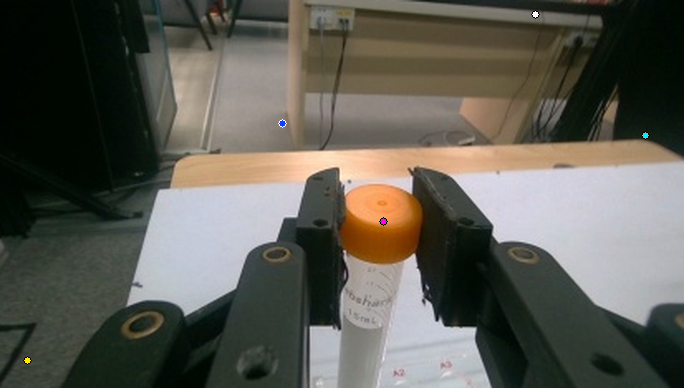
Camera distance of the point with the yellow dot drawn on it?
0.87 m
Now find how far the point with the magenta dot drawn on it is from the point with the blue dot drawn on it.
2.07 m
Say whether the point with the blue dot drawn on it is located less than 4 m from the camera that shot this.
Yep
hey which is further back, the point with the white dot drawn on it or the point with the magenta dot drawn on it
The point with the white dot drawn on it
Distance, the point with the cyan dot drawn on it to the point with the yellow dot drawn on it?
1.99 m
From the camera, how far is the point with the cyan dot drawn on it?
1.28 m
